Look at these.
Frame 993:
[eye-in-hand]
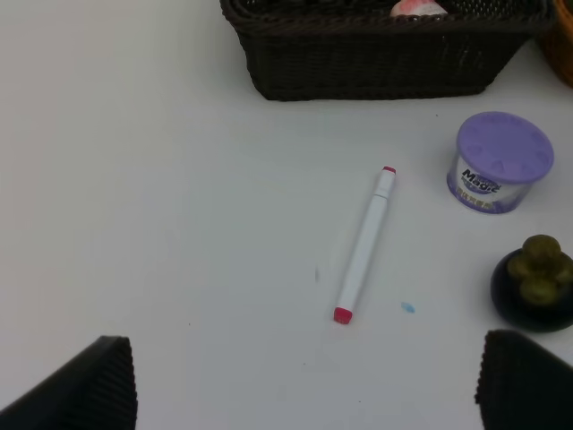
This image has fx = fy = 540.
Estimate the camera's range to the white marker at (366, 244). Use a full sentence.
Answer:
Looking through the camera, the white marker at (366, 244) is about 54.7 centimeters away.
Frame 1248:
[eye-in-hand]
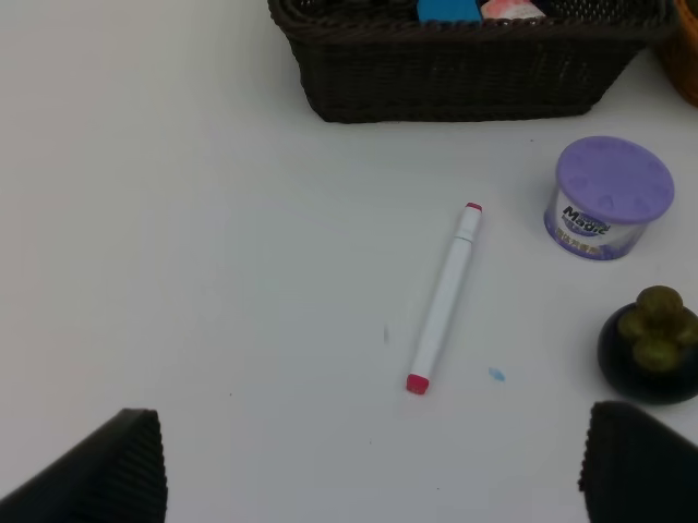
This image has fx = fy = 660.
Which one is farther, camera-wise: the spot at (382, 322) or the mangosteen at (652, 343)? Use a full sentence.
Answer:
Between the spot at (382, 322) and the mangosteen at (652, 343), the one lying at greater depth is the spot at (382, 322).
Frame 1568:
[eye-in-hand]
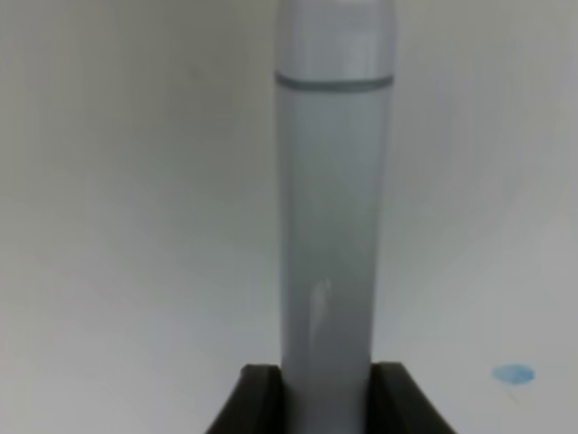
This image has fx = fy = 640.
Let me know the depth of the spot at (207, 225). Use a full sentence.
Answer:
The estimated depth of the spot at (207, 225) from the camera is 14.2 centimeters.
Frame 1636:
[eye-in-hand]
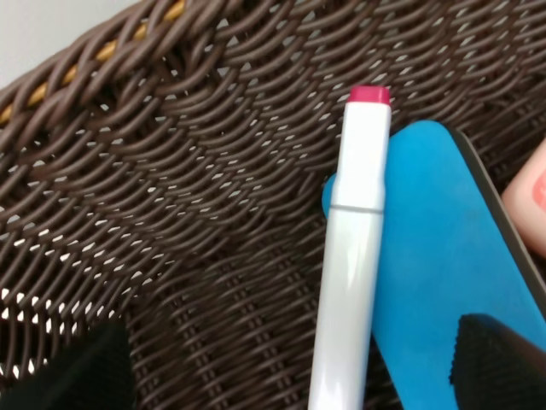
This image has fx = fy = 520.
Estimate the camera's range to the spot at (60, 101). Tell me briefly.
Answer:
The spot at (60, 101) sits 12.8 centimeters from the camera.
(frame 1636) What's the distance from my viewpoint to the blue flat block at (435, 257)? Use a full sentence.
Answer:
The distance between the camera and the blue flat block at (435, 257) comes out to 14.8 centimeters.
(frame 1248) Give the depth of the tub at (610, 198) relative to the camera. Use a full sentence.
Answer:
The photo places the tub at (610, 198) at a depth of 44.2 centimeters.
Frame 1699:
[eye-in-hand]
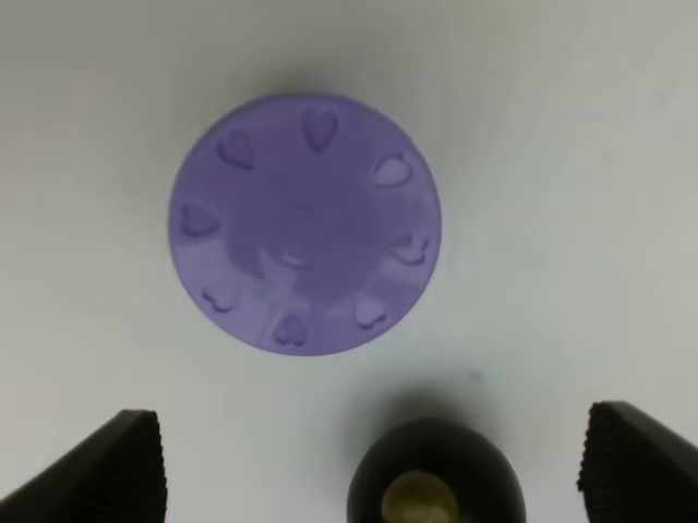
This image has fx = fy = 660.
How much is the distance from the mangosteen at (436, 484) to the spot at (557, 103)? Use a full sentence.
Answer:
Going straight from the mangosteen at (436, 484) to the spot at (557, 103) covers 12.8 centimeters.
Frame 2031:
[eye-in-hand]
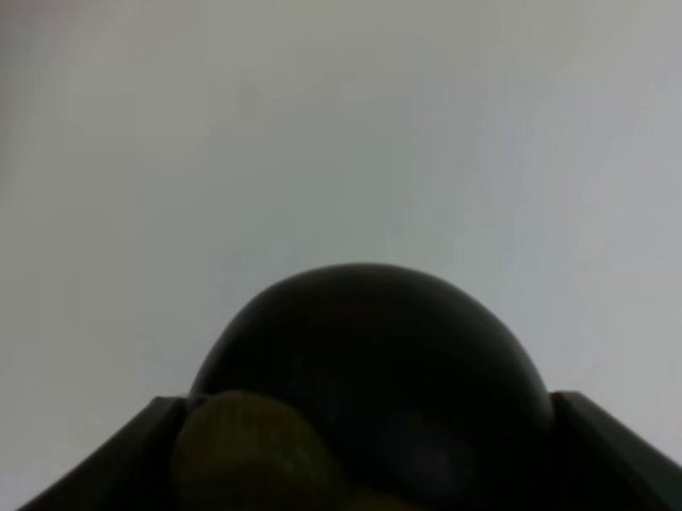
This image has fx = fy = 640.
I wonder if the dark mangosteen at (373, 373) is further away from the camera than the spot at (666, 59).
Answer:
No.
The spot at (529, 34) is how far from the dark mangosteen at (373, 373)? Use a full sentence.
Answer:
The dark mangosteen at (373, 373) and the spot at (529, 34) sit about 17.9 centimeters from each other.
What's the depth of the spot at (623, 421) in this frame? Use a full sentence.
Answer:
Along the camera's viewing axis, the spot at (623, 421) is 24.1 centimeters out.
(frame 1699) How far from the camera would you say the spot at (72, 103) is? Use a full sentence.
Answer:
The z-distance from the camera to the spot at (72, 103) is 21.8 centimeters.
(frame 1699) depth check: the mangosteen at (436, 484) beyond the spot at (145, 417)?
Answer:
Yes.
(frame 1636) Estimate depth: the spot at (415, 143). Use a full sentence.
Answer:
From where the picture was taken, the spot at (415, 143) is about 15.3 centimeters away.
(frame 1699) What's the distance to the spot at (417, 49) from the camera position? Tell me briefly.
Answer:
The depth of the spot at (417, 49) is 21.4 centimeters.
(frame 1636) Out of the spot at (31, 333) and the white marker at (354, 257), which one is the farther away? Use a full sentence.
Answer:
Checking the spot at (31, 333) against the white marker at (354, 257), the farther from the camera turns out to be the spot at (31, 333).
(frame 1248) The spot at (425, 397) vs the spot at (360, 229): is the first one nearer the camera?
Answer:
Yes.
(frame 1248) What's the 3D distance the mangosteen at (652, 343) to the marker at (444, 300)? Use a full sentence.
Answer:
In the real scene, the mangosteen at (652, 343) and the marker at (444, 300) are separated by 12.6 centimeters, point to point.
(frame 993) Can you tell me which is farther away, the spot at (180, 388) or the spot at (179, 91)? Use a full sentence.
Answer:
Comparing the spot at (179, 91) and the spot at (180, 388), the more distant object is the spot at (179, 91).
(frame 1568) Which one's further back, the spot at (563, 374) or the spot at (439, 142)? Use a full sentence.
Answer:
Checking the spot at (563, 374) against the spot at (439, 142), the farther from the camera turns out to be the spot at (563, 374).
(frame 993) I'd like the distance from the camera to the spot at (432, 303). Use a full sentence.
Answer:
From where the picture was taken, the spot at (432, 303) is about 52.8 centimeters away.
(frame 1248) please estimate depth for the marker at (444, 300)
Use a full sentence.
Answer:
The z-distance from the camera to the marker at (444, 300) is 43.8 centimeters.
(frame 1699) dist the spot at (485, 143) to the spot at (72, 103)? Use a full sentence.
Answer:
The distance separating the spot at (485, 143) and the spot at (72, 103) is roughly 13.7 centimeters.
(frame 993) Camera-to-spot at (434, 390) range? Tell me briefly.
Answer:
The spot at (434, 390) is at a depth of 47.7 centimeters.
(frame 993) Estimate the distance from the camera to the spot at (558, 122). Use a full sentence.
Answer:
The range from the camera to the spot at (558, 122) is 69.0 centimeters.
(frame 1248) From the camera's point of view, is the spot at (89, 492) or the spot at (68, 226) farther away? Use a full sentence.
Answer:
Between the spot at (68, 226) and the spot at (89, 492), the greater distance from the camera belongs to the spot at (68, 226).
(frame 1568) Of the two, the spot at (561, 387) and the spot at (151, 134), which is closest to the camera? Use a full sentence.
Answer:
Weighing the spot at (561, 387) against the spot at (151, 134) for camera distance, the nearer is the spot at (151, 134).
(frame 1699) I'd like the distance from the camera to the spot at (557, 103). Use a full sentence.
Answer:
Seen from the camera, the spot at (557, 103) lies at a depth of 21.8 centimeters.
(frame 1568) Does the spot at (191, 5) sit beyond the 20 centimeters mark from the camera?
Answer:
No.
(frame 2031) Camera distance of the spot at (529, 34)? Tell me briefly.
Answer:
The spot at (529, 34) sits 23.0 centimeters from the camera.
